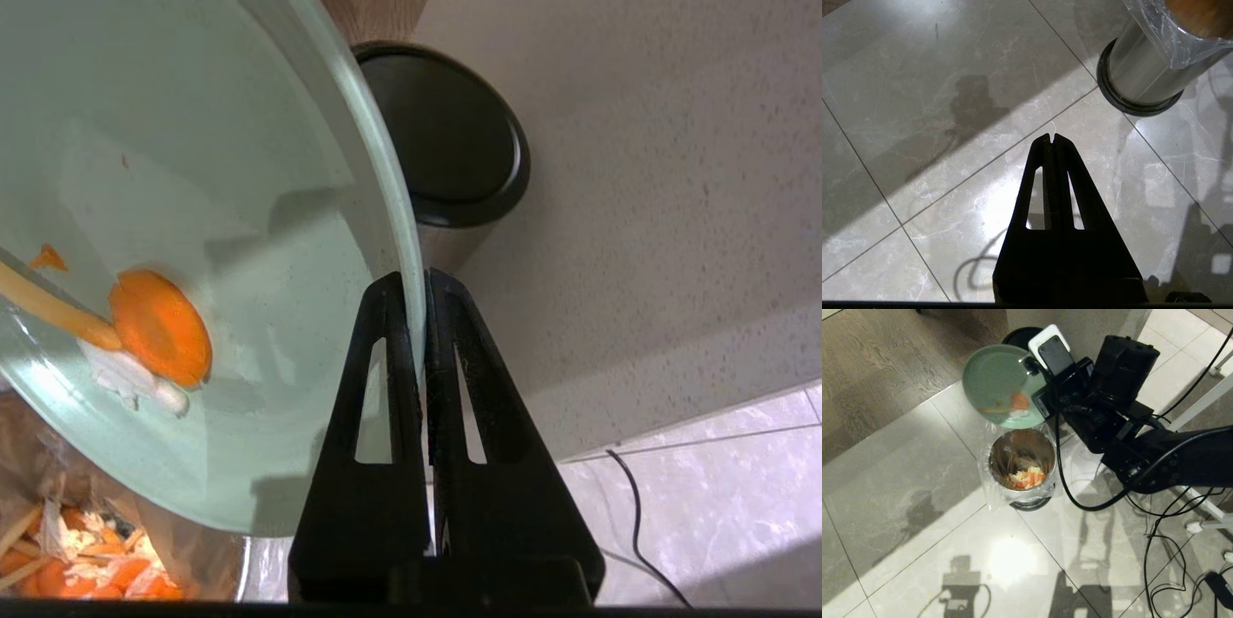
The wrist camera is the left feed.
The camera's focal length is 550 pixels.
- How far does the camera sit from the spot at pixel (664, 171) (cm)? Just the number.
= 41.7
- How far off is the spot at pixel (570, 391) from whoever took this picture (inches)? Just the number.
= 20.3
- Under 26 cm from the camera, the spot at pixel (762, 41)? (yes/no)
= no
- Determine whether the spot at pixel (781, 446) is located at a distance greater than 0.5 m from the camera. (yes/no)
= yes
